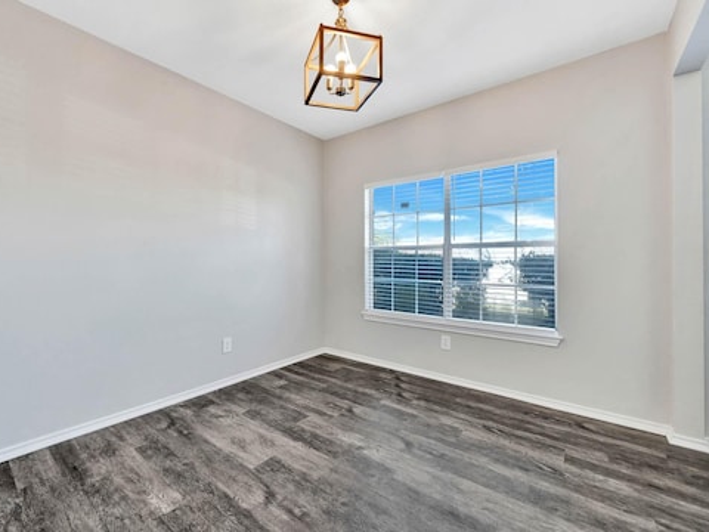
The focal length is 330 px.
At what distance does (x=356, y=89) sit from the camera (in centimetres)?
184

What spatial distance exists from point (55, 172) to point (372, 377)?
9.98ft

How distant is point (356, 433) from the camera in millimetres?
2286

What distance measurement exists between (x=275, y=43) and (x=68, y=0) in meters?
1.23

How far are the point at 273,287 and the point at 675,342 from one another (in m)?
3.07

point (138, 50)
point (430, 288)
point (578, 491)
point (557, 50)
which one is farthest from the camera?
point (430, 288)

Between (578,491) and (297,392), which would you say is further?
(297,392)

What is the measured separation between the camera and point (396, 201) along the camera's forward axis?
373 cm

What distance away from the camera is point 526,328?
2.96 metres

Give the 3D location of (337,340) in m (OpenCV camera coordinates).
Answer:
(-0.25, 0.91, 4.07)

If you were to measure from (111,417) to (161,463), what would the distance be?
2.30 ft

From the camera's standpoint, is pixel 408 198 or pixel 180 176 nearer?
pixel 180 176

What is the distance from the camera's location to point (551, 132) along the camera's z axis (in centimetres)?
286

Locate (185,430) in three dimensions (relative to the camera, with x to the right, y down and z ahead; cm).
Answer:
(-117, 113, 214)

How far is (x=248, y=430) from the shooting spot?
2207 mm

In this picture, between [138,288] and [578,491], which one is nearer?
[578,491]

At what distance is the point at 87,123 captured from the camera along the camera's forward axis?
2.00 metres

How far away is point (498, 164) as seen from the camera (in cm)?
307

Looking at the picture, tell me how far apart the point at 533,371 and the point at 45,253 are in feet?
11.9

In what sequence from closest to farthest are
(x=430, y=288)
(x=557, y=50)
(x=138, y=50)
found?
(x=138, y=50)
(x=557, y=50)
(x=430, y=288)

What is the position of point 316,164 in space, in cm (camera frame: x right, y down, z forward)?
(-51, -124, 408)

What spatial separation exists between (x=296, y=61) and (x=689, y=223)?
279 centimetres

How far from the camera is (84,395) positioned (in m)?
2.01
